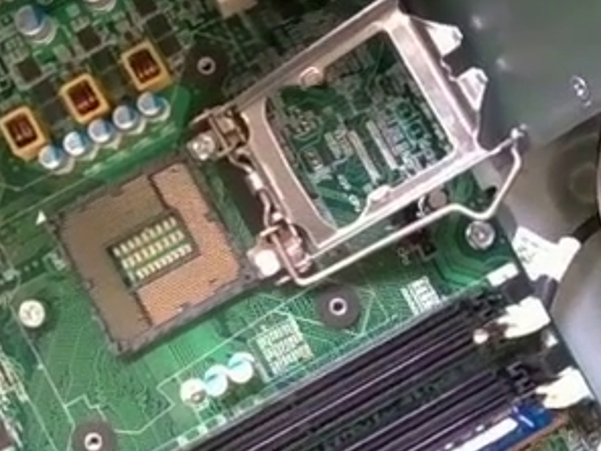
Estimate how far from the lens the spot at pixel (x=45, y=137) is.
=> 21.5 cm
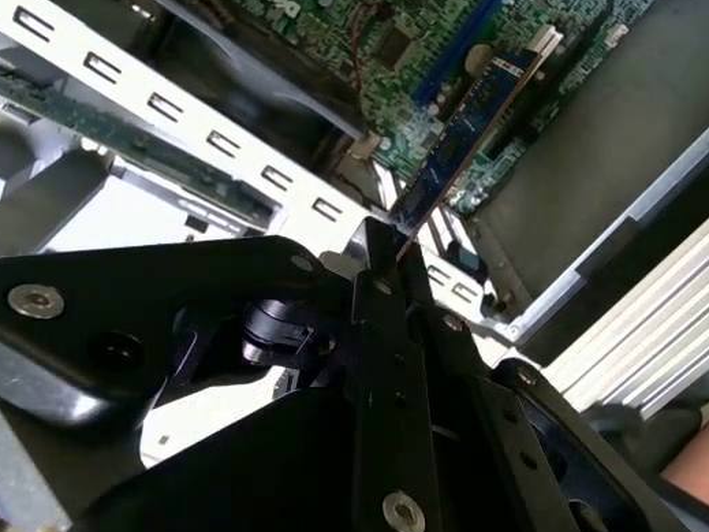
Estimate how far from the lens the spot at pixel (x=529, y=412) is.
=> 10.8 cm
